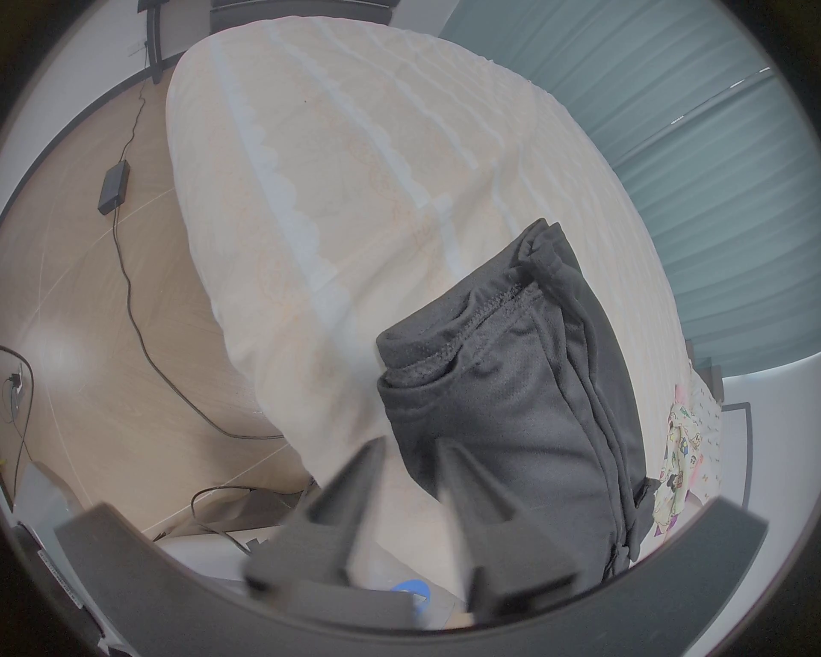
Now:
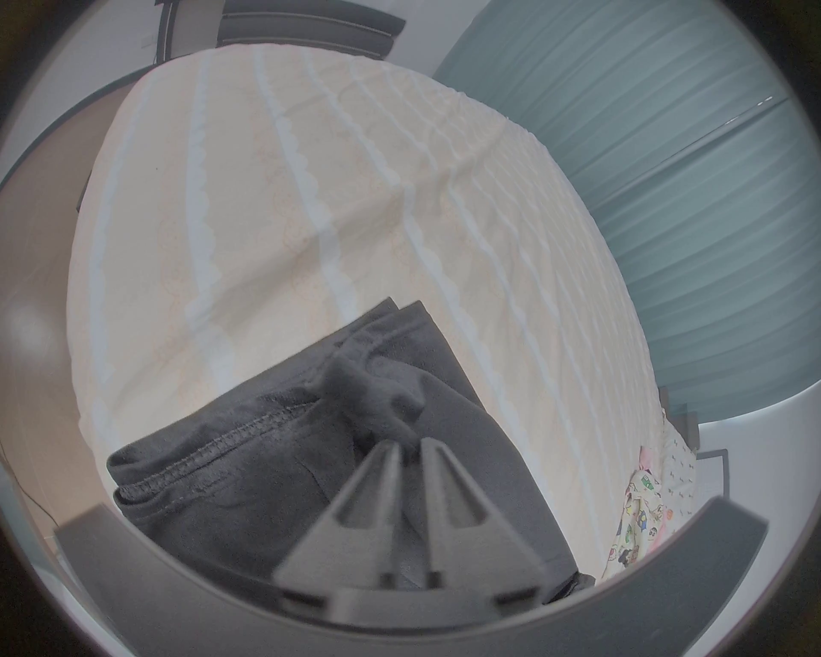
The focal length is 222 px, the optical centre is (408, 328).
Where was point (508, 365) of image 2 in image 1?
[596, 281]
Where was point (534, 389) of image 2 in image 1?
[612, 303]
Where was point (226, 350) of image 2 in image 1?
[457, 245]
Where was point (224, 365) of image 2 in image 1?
[459, 257]
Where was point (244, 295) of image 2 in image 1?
[455, 206]
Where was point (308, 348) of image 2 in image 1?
[505, 249]
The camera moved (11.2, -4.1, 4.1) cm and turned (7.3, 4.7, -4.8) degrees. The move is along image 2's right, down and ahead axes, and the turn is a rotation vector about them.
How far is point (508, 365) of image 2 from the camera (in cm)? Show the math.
Same point in image 1: (596, 281)
Lens distortion: too large to triangulate
Depth ≈ 18.2 cm
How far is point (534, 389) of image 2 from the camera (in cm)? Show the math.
Same point in image 1: (612, 303)
Lens distortion: too large to triangulate
Depth ≈ 19.2 cm
